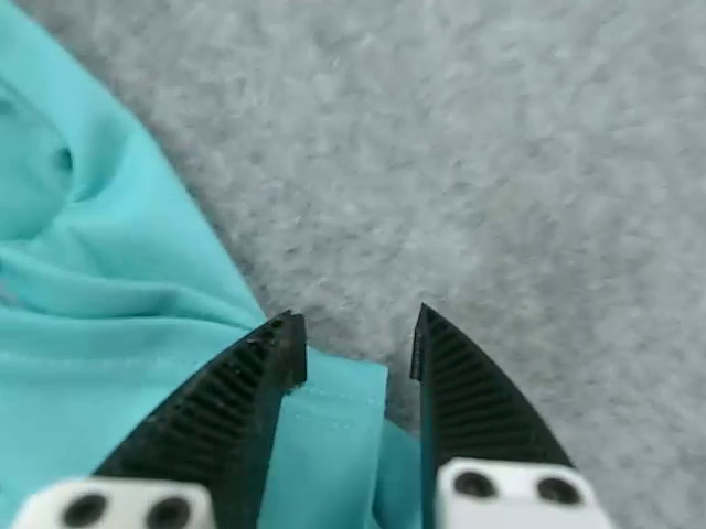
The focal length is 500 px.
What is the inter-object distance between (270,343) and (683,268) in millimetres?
136

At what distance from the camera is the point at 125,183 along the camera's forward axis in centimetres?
11.6

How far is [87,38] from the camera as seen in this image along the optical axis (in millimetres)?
116

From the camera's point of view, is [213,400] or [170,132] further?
[170,132]

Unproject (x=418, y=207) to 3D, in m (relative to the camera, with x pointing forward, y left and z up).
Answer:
(0.141, -0.020, 0.014)

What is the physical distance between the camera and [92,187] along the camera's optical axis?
4.57 inches

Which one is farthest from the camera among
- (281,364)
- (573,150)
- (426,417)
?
(573,150)

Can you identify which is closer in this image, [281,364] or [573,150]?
[281,364]

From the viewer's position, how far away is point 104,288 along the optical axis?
0.385 ft

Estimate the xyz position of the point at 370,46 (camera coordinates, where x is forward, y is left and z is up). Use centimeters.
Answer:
(13.2, -0.6, 5.5)

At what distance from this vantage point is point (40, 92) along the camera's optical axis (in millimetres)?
110

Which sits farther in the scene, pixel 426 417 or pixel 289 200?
pixel 289 200

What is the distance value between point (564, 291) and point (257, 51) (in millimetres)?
113

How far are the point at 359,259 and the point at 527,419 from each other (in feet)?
0.20

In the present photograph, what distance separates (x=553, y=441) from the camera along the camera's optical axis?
0.09 m

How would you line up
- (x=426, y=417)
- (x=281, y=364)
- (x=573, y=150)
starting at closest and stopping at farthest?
(x=426, y=417) → (x=281, y=364) → (x=573, y=150)

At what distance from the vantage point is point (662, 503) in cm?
17.7

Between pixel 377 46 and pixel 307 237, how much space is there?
0.05 m

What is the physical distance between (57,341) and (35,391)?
0.01 metres

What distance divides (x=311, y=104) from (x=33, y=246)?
74 mm

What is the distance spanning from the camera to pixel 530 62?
14.2 cm

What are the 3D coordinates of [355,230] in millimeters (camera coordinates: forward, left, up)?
(137, -2, 7)

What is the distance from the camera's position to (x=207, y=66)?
123 mm
